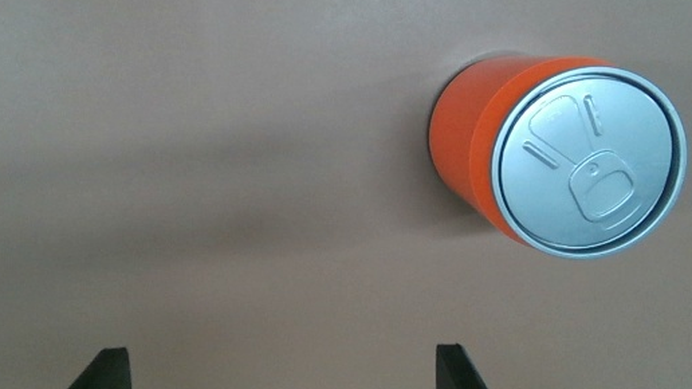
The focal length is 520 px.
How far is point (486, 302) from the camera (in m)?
0.660
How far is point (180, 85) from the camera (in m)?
0.601
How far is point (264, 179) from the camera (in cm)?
62.4
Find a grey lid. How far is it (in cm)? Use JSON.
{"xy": [588, 165], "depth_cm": 44.0}
